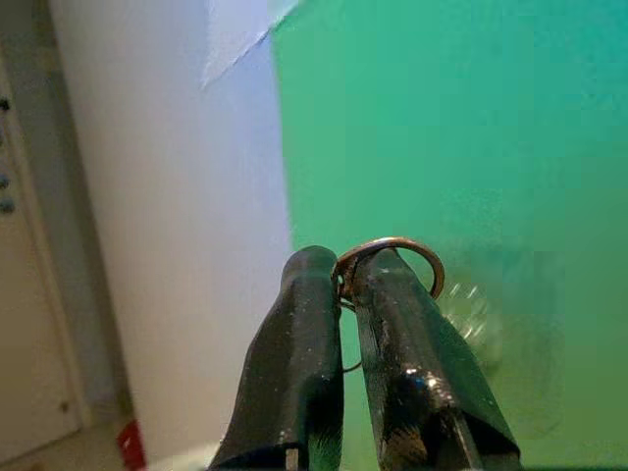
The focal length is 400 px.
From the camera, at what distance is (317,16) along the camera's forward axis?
0.152 meters

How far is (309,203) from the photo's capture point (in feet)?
0.586

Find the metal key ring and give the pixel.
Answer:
(394, 241)

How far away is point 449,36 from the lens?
10.7 centimetres

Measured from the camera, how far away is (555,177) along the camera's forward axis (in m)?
0.092

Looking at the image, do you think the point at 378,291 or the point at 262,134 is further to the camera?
the point at 262,134

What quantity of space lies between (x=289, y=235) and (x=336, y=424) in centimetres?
13.6

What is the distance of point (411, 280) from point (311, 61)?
113 millimetres

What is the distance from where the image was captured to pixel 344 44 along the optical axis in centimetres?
14.1

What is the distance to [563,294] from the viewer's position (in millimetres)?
96

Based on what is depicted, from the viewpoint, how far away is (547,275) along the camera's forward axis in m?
0.098

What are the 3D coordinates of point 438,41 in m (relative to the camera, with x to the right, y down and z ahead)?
(0.035, -0.053, 0.110)

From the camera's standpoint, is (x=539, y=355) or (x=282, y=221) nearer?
(x=539, y=355)

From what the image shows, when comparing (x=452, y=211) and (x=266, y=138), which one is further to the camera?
(x=266, y=138)

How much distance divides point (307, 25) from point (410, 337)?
13.7 centimetres

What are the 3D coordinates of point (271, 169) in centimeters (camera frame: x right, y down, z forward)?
(-2.1, -3.1, 20.0)

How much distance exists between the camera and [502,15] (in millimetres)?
95

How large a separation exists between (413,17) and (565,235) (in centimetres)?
7.4
